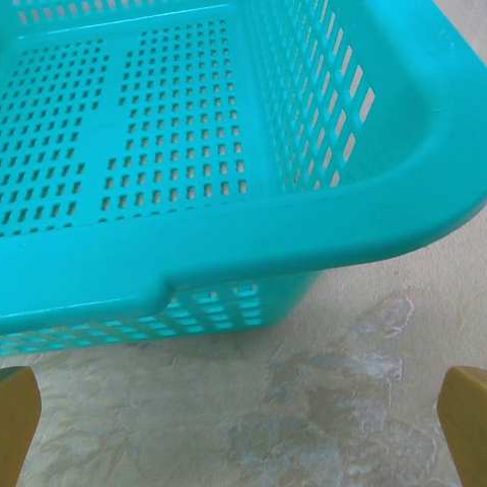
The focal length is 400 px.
1. How far forward is the teal basket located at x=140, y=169, measured from the fingertips along where the gripper points?
Options: 14.7 centimetres | 28.6 centimetres
14.7 centimetres
2. The teal basket sideways from the fingers: how far?
Options: right: 5.4 centimetres | left: 5.4 centimetres
left: 5.4 centimetres
3. In the wrist camera, up or down from the end effector centerline, how far is the teal basket?
up: 0.8 centimetres
